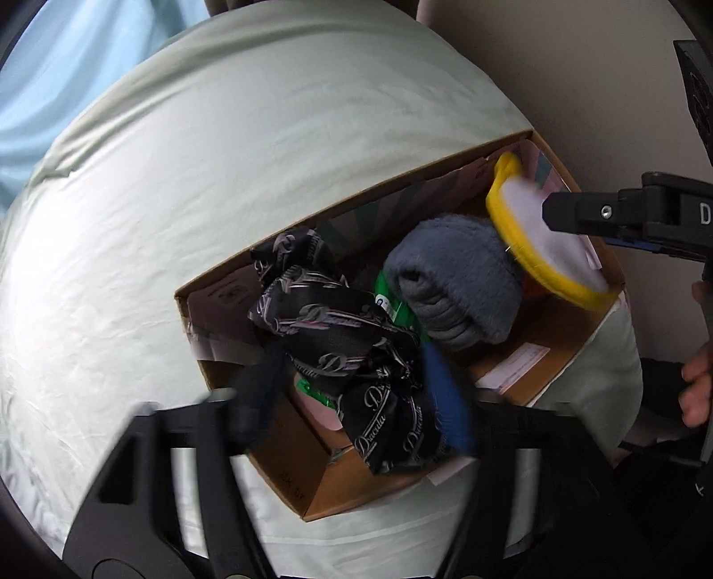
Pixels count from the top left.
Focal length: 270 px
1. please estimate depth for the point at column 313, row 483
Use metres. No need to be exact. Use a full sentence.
The camera is separated from the point at column 313, row 483 by 0.16 metres.
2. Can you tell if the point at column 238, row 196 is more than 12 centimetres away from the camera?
Yes
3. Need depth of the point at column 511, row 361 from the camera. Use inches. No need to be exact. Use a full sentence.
In this image, the depth of the point at column 511, row 361 is roughly 8 inches.
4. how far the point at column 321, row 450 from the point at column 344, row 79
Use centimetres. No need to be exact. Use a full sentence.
Measured point to point, the point at column 321, row 450 and the point at column 344, row 79 are 50 centimetres apart.
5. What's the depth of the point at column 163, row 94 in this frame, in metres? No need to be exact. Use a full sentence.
The distance between the lens and the point at column 163, row 94 is 0.32 metres.
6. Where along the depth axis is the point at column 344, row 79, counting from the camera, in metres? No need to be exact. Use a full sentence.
Relative to the camera, the point at column 344, row 79 sits at a depth of 0.36 metres.
